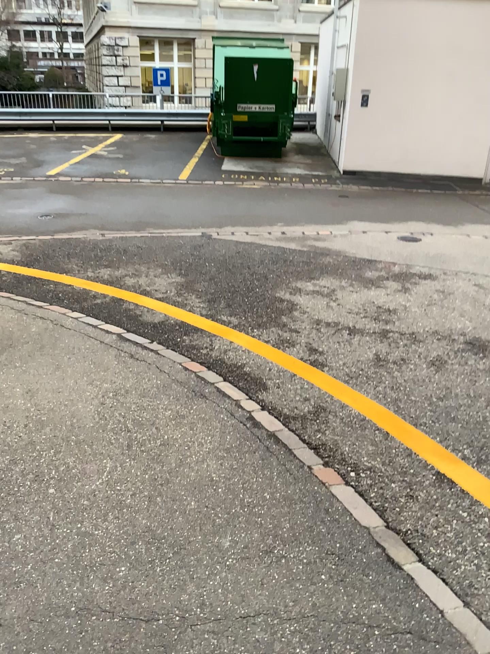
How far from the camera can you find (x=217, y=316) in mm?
4297

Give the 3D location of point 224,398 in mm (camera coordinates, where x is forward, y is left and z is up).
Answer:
(3111, 111, -450)

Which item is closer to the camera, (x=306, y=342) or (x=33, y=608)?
(x=33, y=608)

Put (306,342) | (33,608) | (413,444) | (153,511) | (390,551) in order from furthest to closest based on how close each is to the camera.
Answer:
1. (306,342)
2. (413,444)
3. (153,511)
4. (390,551)
5. (33,608)

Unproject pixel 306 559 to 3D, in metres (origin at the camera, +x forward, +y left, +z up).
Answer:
(2.04, -0.23, -0.90)

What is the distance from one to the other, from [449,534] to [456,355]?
1.78 metres

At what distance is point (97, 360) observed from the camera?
3.47m

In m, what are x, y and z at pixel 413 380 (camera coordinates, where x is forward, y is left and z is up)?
(3.40, -1.06, -0.38)

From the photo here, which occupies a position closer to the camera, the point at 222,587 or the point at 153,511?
the point at 222,587

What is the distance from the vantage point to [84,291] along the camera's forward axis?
15.2ft

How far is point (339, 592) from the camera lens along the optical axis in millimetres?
1906

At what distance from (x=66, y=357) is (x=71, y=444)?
0.97 m

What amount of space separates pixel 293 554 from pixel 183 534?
435 mm

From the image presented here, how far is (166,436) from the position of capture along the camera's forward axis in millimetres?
2744

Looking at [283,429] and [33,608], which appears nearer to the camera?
[33,608]

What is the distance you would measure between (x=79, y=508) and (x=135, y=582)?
1.54 feet

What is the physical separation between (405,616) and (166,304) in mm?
3123

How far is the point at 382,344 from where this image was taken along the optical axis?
3893 mm

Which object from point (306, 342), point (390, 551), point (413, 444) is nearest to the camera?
point (390, 551)

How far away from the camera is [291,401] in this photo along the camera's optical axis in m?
3.14

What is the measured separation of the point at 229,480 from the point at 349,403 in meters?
0.99

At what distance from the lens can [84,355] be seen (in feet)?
11.6

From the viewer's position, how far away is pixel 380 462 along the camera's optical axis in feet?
8.67
